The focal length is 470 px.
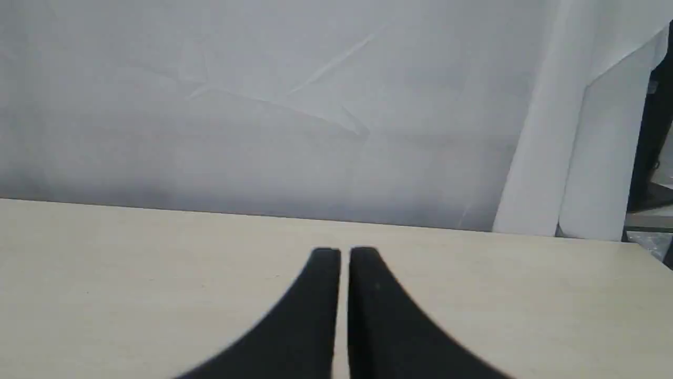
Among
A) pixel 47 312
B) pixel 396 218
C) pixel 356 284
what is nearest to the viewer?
pixel 356 284

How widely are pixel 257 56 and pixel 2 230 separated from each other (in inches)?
15.49

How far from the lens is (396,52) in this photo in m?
0.656

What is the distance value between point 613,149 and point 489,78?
0.667ft

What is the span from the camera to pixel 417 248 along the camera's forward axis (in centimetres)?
64.1

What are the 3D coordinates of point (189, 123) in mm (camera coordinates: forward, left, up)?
(691, 217, 80)

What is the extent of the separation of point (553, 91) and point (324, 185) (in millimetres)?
349

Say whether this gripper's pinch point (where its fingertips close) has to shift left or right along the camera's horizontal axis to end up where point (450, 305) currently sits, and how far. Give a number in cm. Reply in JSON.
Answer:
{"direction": "right", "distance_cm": 12.2}

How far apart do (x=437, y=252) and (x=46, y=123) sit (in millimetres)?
591

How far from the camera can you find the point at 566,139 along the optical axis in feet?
2.181

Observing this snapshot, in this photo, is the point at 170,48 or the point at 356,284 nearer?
the point at 356,284

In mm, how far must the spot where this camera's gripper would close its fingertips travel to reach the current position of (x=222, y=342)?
350

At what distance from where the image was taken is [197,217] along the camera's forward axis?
682 mm

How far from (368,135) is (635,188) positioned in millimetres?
535

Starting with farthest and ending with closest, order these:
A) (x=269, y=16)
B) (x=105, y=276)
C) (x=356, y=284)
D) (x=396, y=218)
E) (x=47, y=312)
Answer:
(x=396, y=218) → (x=269, y=16) → (x=105, y=276) → (x=47, y=312) → (x=356, y=284)

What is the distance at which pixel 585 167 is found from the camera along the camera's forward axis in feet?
2.235

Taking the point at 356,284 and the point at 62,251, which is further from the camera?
the point at 62,251

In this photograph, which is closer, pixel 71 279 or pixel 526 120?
pixel 71 279

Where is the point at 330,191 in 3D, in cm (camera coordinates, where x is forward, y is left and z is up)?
(72.6, 1.0, -2.0)

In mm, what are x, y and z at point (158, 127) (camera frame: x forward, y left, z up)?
(692, 262, 75)

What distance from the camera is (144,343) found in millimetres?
420

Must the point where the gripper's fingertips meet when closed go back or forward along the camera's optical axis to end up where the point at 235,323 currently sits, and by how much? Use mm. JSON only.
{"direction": "forward", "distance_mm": 338}

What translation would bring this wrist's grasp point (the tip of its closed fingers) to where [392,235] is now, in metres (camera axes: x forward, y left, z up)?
(0.555, -0.078, -0.056)

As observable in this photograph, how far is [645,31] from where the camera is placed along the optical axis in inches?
23.65

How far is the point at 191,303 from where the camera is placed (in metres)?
0.483

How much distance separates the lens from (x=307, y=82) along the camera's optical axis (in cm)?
67.0

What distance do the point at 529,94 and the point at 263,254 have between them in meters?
0.434
